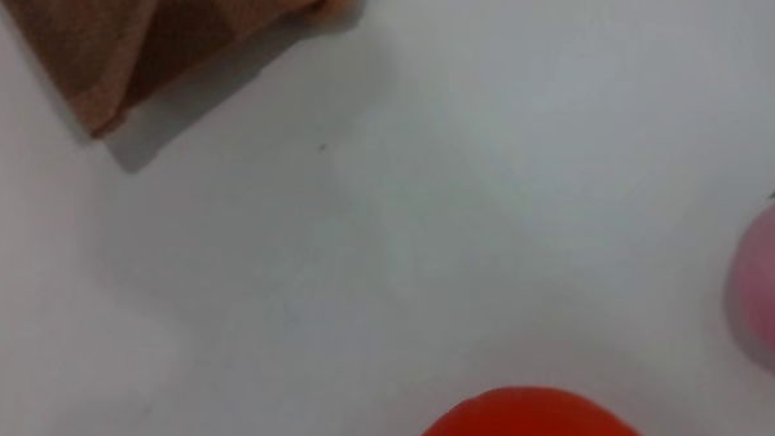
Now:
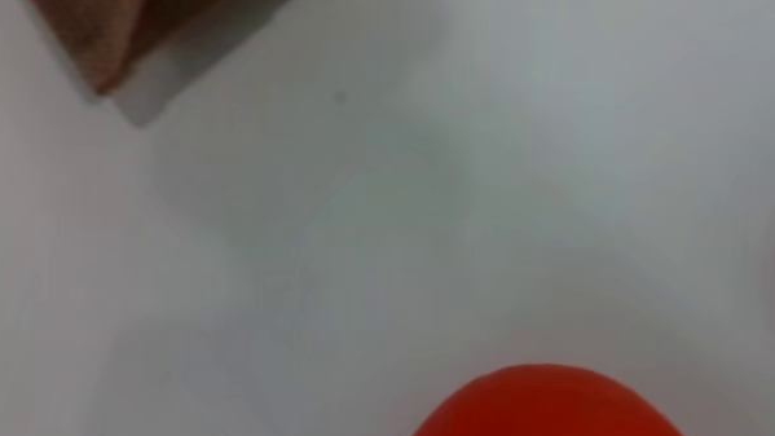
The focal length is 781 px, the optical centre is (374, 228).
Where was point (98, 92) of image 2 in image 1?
[92, 135]
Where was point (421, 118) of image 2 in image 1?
[400, 169]
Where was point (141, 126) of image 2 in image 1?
[132, 170]
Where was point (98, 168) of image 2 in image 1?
[88, 209]
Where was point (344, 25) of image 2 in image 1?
[329, 81]
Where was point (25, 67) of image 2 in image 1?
[19, 111]
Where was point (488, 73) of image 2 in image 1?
[463, 129]
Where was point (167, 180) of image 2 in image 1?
[155, 222]
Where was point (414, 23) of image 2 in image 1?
[395, 82]
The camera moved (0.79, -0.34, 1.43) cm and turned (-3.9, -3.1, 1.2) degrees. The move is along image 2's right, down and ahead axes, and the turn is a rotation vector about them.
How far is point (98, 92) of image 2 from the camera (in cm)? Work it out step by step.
In image 1: (92, 135)
Lens distortion: small
Without the rotation = (92, 135) rotated by (3.9, 3.1, -1.2) degrees = (134, 88)
Disparity in x = 134 - 98 = 36 px
Pixels from centre = 134 - 374 = -240 px
Depth = (focal length × move right - pixels from centre × move ahead) / disparity = (781 × 0.79 - (-240) × 1.43) / 36 = (616.99 - (-343.2)) / 36 = 960.19 / 36 = 26.7 cm
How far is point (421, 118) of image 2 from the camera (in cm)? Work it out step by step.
In image 1: (400, 169)
Lens distortion: small
Without the rotation = (400, 169) rotated by (3.9, 3.1, -1.2) degrees = (441, 114)
Disparity in x = 441 - 421 = 20 px
Pixels from centre = 441 - 374 = 67 px
Depth = (focal length × move right - pixels from centre × move ahead) / disparity = (781 × 0.79 - 67 × 1.43) / 20 = (616.99 - 95.81) / 20 = 521.18 / 20 = 26.1 cm
